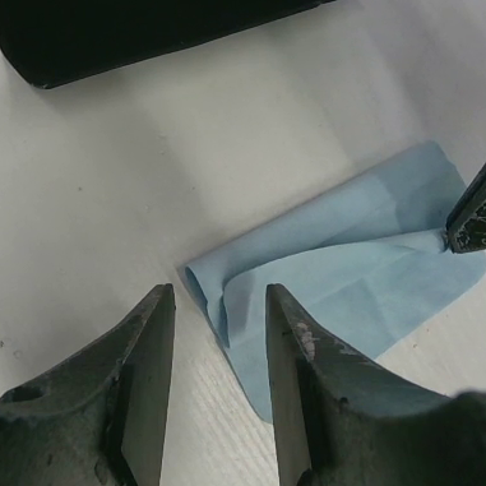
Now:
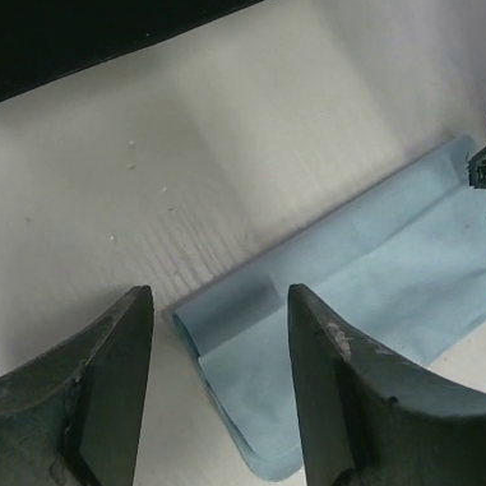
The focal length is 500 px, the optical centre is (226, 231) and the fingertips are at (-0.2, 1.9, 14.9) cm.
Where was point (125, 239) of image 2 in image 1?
[156, 209]
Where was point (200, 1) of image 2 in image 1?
[222, 19]
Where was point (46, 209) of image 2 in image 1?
[94, 183]
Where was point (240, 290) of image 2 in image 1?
[244, 251]
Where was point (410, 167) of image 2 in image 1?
[382, 165]
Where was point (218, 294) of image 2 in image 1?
[225, 253]
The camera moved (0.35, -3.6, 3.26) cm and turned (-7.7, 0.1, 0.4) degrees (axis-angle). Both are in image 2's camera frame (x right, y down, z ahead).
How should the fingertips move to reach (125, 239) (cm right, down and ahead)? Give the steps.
Match in image 1: (156, 209)
Lens distortion: small
With the camera's turn undone = (156, 209) rotated by (7.7, -0.1, -0.4) degrees = (154, 141)
Parallax in y = 141 - 239 = -98 px
Pixels from centre = 141 - 231 = -90 px
Depth = (focal length * move down - pixels from centre * move ahead) / parallax = (500 * (-3.6) - (-90) * 3.26) / (-98) = (-1800 - (-293.4)) / (-98) = -1506.6 / (-98) = 15.4 cm
Right of the camera = (x - centre x) * depth / focal length = (125 - 226) * 15.4 / 500 = -3.1 cm
Down from the camera = (y - centre y) * depth / focal length = (239 - 231) * 15.4 / 500 = 0.2 cm
Offset = (right, down, depth) - fingertips = (-3.1, 0.2, 15.4) - (-0.2, 1.9, 14.9) = (-2.9, -1.7, 0.5) cm
Is that point where the fingertips would close? no
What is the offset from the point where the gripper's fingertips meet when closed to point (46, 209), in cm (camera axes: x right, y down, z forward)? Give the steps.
Match in image 1: (94, 183)
Lens distortion: small
With the camera's turn undone = (94, 183) rotated by (7.7, -0.1, -0.4) degrees = (90, 115)
Parallax in y = 115 - 209 = -94 px
Pixels from centre = 115 - 231 = -116 px
Depth = (focal length * move down - pixels from centre * move ahead) / parallax = (500 * (-3.6) - (-116) * 3.26) / (-94) = (-1800 - (-378.16)) / (-94) = -1421.84 / (-94) = 15.1 cm
Right of the camera = (x - centre x) * depth / focal length = (46 - 226) * 15.1 / 500 = -5.4 cm
Down from the camera = (y - centre y) * depth / focal length = (209 - 231) * 15.1 / 500 = -0.7 cm
Offset = (right, down, depth) - fingertips = (-5.4, -0.7, 15.1) - (-0.2, 1.9, 14.9) = (-5.2, -2.6, 0.2) cm
Is that point where the fingertips would close? no
